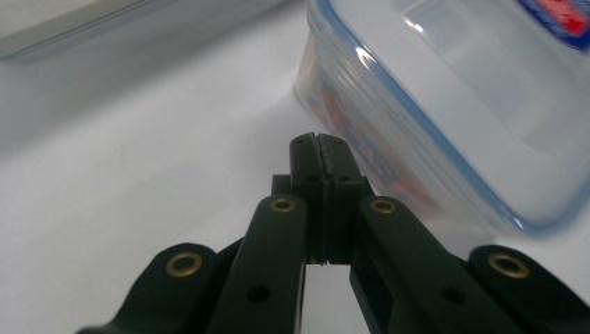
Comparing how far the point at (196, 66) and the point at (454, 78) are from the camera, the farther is the point at (454, 78).
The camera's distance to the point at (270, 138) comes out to 16.0 centimeters.
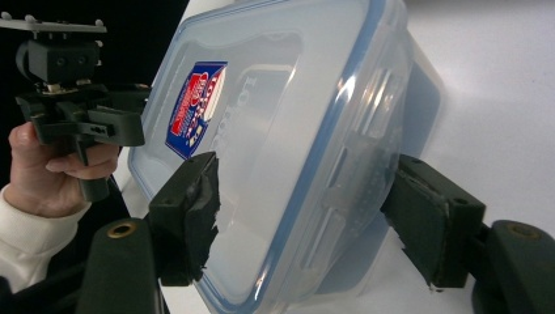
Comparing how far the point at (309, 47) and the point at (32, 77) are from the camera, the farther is the point at (32, 77).
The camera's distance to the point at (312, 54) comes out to 9.7 centimeters.
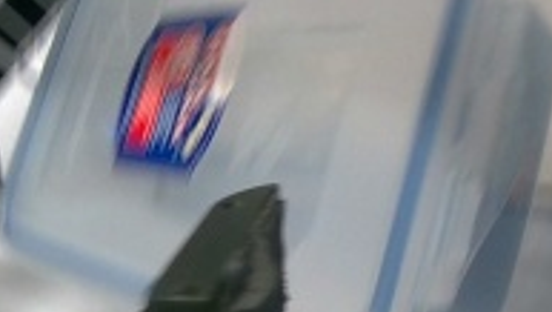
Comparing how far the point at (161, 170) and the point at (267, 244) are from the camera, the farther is the point at (161, 170).
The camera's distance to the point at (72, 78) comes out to 24.3 centimeters.
